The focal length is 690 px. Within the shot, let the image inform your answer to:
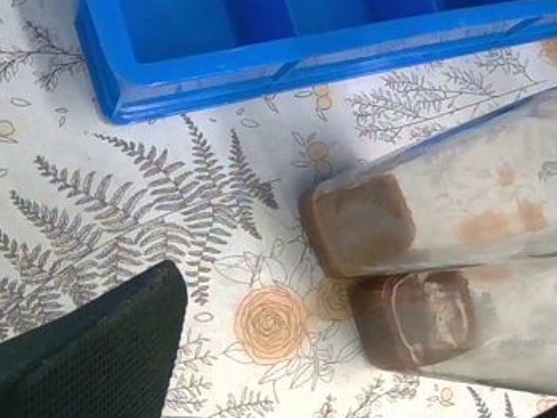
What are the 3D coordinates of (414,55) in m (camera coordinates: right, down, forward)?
(0.080, -0.090, 0.392)

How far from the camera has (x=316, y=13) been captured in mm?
398

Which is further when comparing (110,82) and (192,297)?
(192,297)

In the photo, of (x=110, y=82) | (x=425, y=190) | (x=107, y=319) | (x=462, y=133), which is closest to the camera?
(x=107, y=319)

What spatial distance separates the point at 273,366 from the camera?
368 millimetres

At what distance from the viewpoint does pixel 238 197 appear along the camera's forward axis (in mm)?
374

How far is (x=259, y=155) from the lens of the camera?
380mm

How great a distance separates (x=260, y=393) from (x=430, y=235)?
0.476ft

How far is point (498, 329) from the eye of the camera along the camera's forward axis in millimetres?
260

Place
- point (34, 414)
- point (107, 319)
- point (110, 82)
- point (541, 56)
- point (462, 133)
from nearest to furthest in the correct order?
1. point (34, 414)
2. point (107, 319)
3. point (462, 133)
4. point (110, 82)
5. point (541, 56)

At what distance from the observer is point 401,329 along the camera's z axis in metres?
0.332

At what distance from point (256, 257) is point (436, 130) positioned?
14.2 centimetres

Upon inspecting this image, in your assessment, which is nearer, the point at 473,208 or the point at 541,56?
the point at 473,208

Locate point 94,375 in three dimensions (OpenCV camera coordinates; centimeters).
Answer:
(-2.7, 2.5, 10.9)

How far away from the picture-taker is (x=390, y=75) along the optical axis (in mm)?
414

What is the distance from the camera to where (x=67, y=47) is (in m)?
0.356

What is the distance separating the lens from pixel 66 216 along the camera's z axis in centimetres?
34.6

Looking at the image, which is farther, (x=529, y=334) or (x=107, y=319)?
(x=529, y=334)

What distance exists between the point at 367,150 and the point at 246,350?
0.133 m

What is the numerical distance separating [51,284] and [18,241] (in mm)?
25

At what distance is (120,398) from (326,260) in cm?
25.5

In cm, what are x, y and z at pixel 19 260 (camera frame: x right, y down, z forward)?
(-11.5, 2.3, 33.7)

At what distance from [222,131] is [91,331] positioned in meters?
0.273
